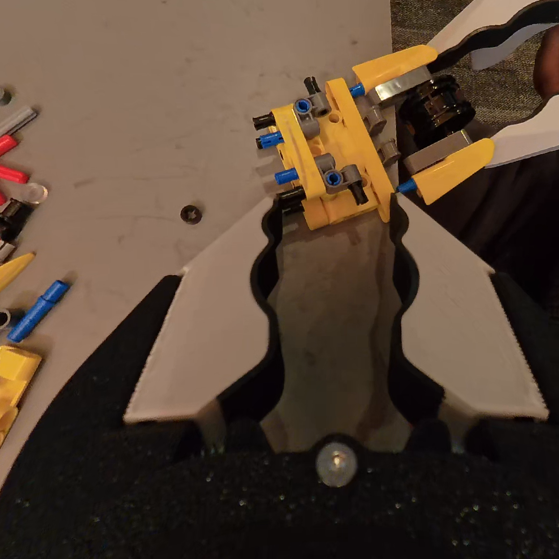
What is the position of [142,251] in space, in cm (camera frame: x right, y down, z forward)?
(-5.2, -1.4, 15.4)

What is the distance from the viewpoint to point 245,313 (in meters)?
0.09

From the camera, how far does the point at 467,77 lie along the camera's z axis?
36.80 inches

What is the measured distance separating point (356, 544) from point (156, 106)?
0.553 ft

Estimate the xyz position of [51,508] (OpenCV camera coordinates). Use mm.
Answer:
(-31, 31, 61)

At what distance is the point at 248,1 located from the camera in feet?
0.54

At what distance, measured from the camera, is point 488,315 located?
0.08 meters

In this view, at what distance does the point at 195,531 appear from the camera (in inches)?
2.06

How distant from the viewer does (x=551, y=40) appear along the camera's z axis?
0.541 feet

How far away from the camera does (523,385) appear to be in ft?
0.21

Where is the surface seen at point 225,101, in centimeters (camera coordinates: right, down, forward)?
(-2.4, -8.2, 16.0)

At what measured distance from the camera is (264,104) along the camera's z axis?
160 mm

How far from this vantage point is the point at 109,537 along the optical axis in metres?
0.05
